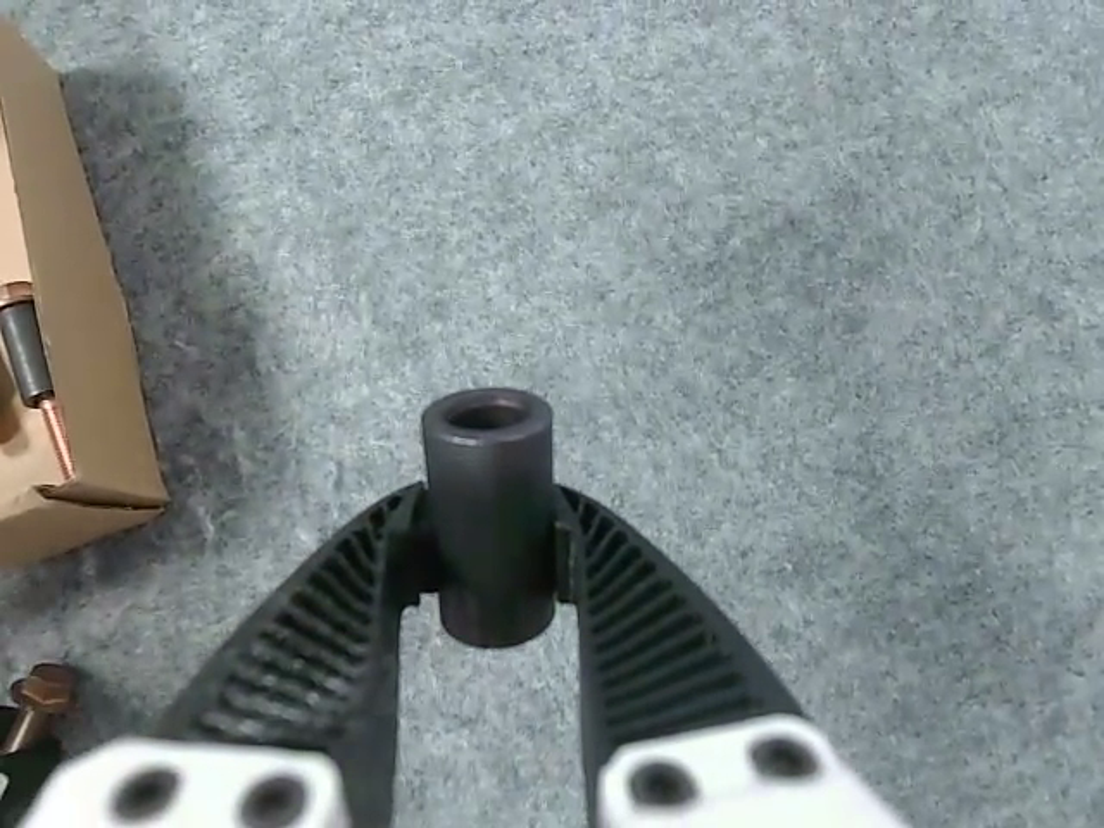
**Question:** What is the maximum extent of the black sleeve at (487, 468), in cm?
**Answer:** About 4.3 cm.

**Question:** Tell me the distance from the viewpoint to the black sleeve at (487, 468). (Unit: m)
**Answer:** About 0.118 m from the camera.

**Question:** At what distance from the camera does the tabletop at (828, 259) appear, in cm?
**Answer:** It's 27.4 cm away.

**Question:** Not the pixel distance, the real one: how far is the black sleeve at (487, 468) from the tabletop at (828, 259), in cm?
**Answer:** Best guess: 20.0 cm.

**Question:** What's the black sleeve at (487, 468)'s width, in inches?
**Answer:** Best guess: 0.8 in.

